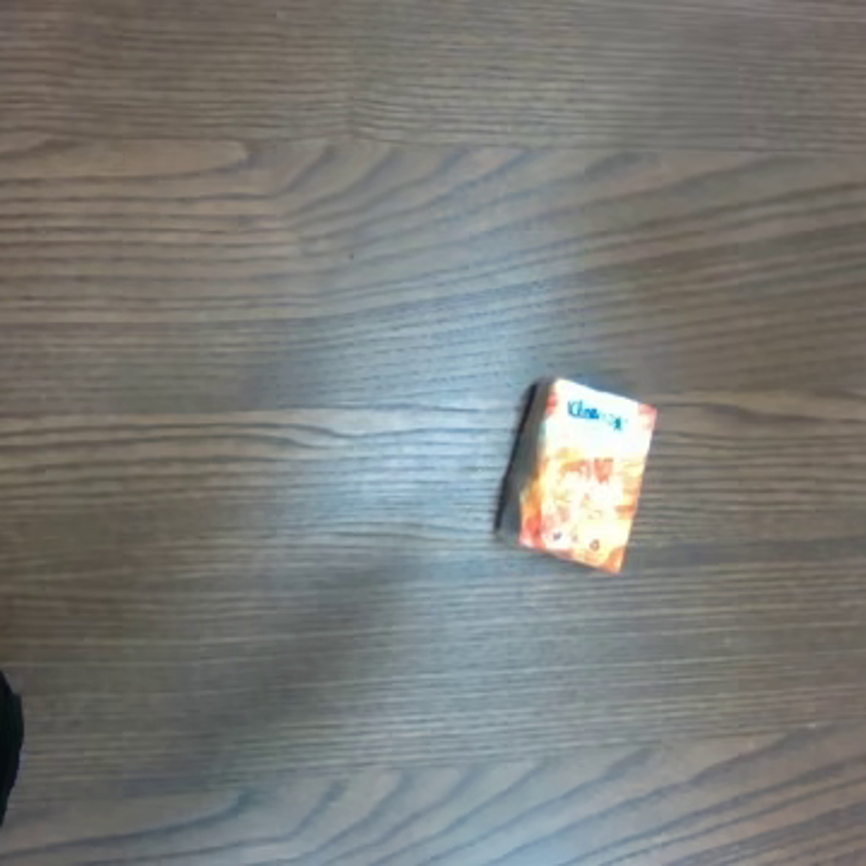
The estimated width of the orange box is 0.056 metres.
